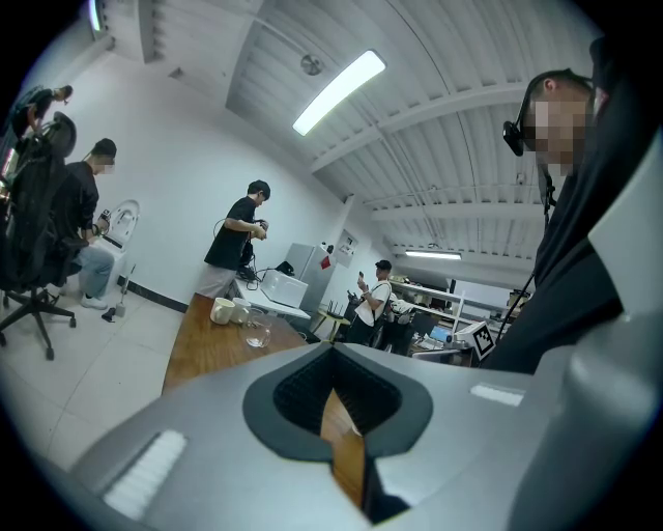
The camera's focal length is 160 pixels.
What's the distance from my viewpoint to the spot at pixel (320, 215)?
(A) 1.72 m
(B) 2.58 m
B
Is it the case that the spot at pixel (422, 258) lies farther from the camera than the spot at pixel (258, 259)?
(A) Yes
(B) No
A
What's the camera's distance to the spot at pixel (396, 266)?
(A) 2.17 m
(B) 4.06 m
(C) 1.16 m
B
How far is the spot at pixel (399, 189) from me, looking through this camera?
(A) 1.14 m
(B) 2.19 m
B
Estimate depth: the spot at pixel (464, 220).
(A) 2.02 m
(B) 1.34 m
A
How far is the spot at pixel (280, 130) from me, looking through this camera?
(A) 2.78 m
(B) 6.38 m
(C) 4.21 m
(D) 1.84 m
D
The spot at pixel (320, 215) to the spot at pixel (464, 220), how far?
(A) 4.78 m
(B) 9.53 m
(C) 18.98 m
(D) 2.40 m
D
